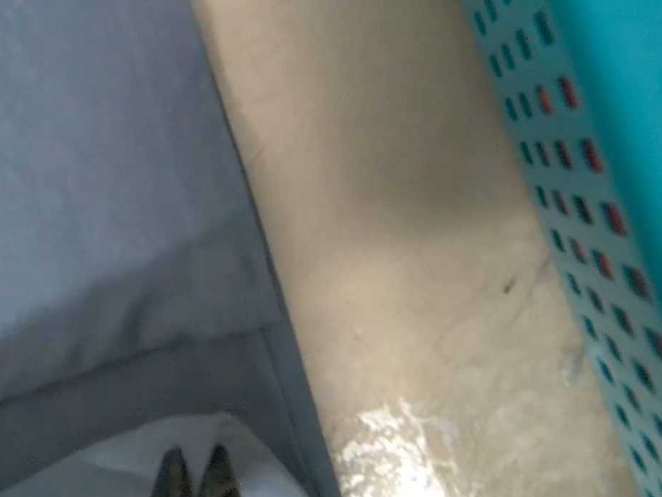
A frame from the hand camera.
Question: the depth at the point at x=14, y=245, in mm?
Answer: 140 millimeters

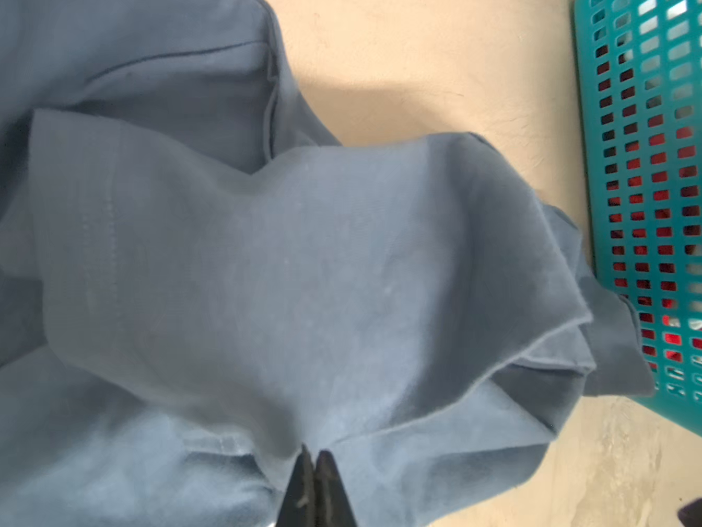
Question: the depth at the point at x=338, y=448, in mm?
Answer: 133 millimeters

